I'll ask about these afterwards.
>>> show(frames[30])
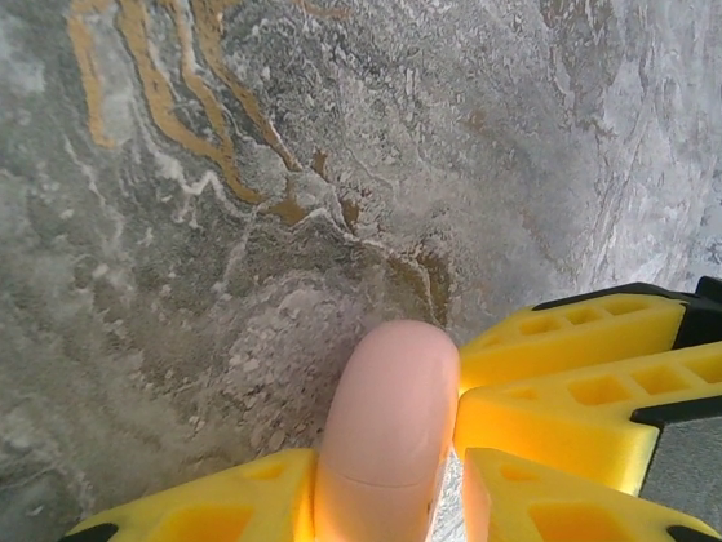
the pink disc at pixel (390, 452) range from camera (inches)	3.2
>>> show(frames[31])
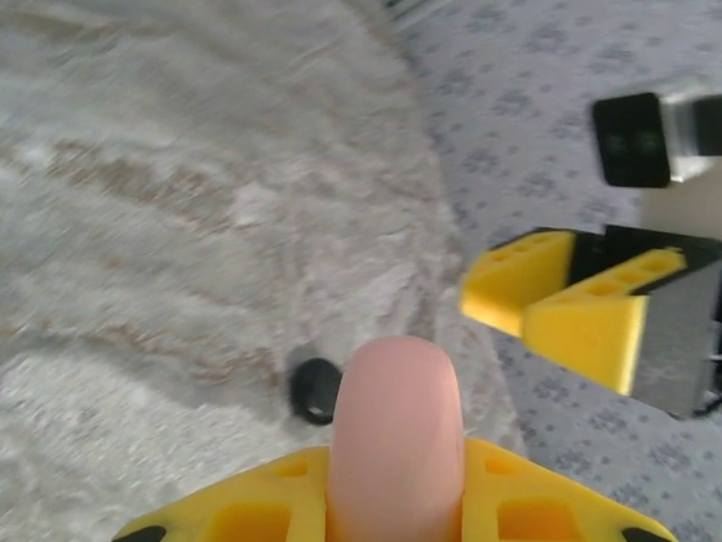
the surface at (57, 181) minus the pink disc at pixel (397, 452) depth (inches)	8.0
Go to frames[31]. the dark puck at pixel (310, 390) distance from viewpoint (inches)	14.0
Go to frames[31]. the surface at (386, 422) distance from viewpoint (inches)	2.7
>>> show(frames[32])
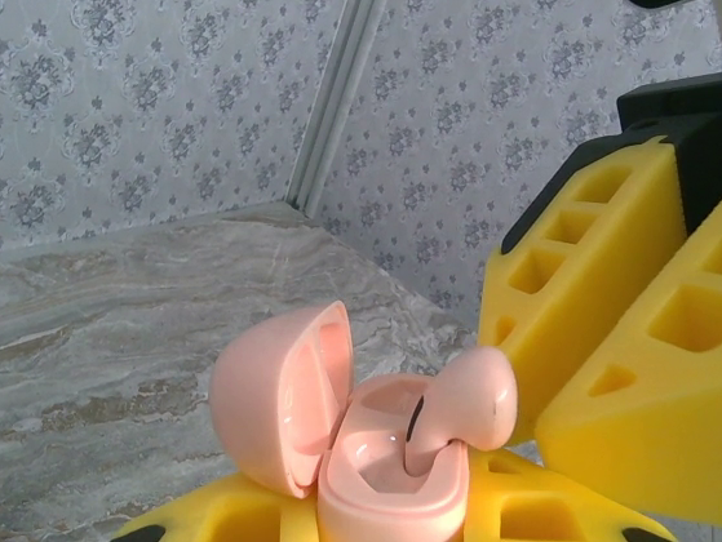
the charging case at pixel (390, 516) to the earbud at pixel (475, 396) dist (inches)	0.8
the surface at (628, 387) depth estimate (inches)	2.7
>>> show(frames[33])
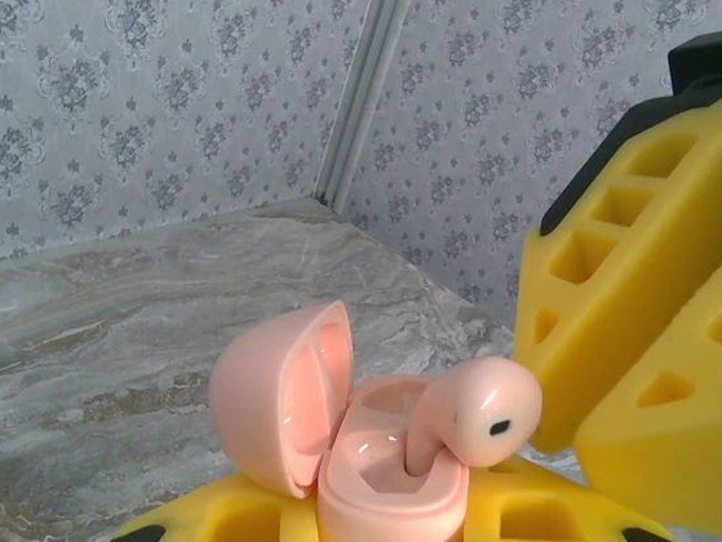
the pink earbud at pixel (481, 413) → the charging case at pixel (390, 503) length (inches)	0.6
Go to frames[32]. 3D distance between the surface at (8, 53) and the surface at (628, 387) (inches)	21.7
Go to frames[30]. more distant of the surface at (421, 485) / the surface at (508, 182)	surface at (508, 182)
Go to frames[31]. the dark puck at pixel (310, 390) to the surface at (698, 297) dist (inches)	9.9
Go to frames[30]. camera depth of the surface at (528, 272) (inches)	6.9
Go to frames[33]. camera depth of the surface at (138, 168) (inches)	23.5
